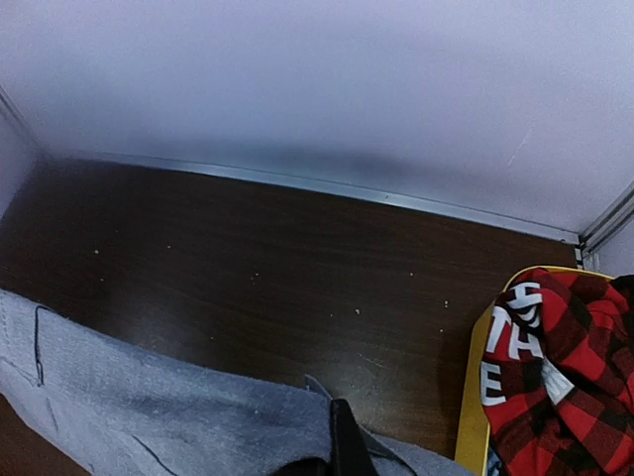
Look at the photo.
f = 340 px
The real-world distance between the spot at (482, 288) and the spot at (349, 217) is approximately 20.5 cm.
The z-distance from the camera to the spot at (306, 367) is 36.6 cm.
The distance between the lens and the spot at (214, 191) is 49.3 cm.
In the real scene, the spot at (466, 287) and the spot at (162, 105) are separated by 49.5 cm, point to point.
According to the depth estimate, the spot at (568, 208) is 40.5 cm from the camera.
